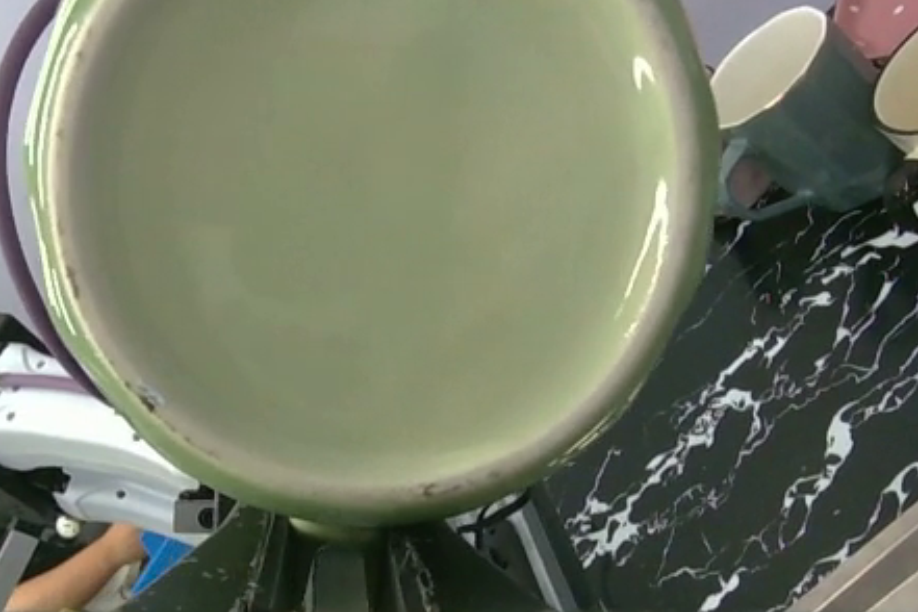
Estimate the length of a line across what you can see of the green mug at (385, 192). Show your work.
Real span ~ 7.1 cm
Endpoints: (32, 192), (712, 192)
Apparent span = 712 - 32 = 680 px
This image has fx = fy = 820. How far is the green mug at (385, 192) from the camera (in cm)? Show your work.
Distance = focal length * real span / apparent span = 820 * 7.1 / 680 = 8.6 cm
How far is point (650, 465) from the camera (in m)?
0.553
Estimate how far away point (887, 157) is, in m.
0.476
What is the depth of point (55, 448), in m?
0.443
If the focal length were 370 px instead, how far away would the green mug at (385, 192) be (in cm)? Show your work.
Distance = focal length * real span / apparent span = 370 * 7.1 / 680 = 3.9 cm
